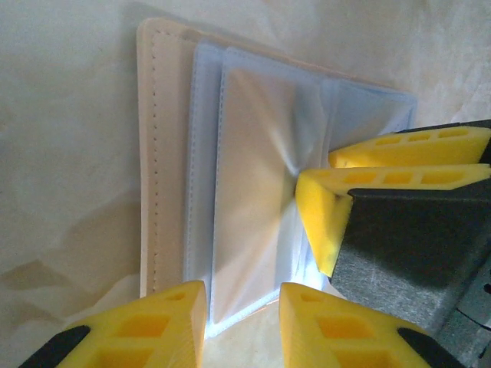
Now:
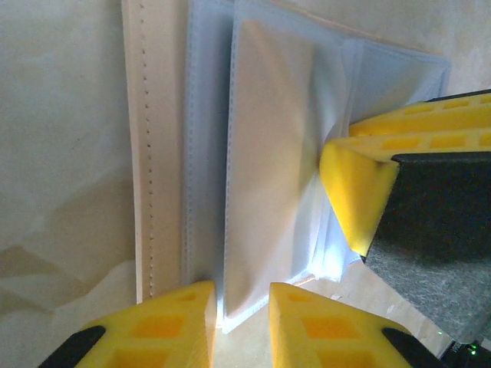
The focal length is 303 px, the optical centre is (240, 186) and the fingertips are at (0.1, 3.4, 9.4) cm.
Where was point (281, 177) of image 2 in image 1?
[264, 200]
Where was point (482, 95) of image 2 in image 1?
[441, 129]
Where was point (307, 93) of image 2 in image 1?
[288, 127]
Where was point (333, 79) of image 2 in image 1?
[314, 113]
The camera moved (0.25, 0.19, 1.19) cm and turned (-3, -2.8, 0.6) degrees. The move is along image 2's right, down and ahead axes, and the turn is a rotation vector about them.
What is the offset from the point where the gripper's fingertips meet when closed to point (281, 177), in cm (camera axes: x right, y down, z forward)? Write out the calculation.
Match in image 1: (264, 200)
Lens distortion: small
Without the rotation = (264, 200) rotated by (3, 2.8, -0.6) degrees = (279, 184)
Parallax in y = 184 - 177 = 7 px, too small to triangulate
Estimated depth ~ 10.1 cm
Right of the camera = (x - centre x) * depth / focal length = (281 - 240) * 10.1 / 303 = 1.4 cm
Down from the camera = (y - centre y) * depth / focal length = (177 - 186) * 10.1 / 303 = -0.3 cm
Offset = (right, down, depth) - fingertips = (1.4, -0.3, 10.1) - (0.1, 3.4, 9.4) = (1.3, -3.7, 0.7) cm
Between the fingers? no
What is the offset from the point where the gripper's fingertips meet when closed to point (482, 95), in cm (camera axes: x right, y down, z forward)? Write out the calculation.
Match in image 1: (441, 129)
Lens distortion: small
Without the rotation = (441, 129) rotated by (3, 2.8, -0.6) degrees = (465, 108)
Parallax in x = 465 - 482 = -17 px
Pixels from centre = 465 - 240 = 225 px
Depth = (focal length * move right - pixels from centre * move ahead) / parallax = (303 * 0.25 - 225 * 1.19) / (-17) = (75.75 - 267.75) / (-17) = -192 / (-17) = 11.3 cm
Right of the camera ~ 9.2 cm
Down from the camera ~ -3.5 cm
Offset = (right, down, depth) - fingertips = (9.2, -3.5, 11.3) - (0.1, 3.4, 9.4) = (9.1, -6.9, 1.9) cm
Between the fingers? no
